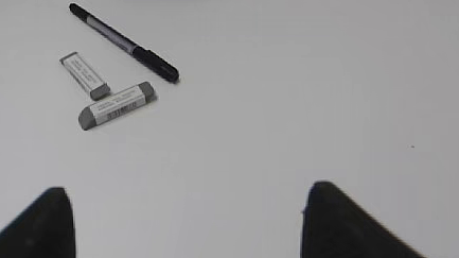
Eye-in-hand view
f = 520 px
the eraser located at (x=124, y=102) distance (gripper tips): 306 mm
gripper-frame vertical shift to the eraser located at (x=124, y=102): down: 91 mm
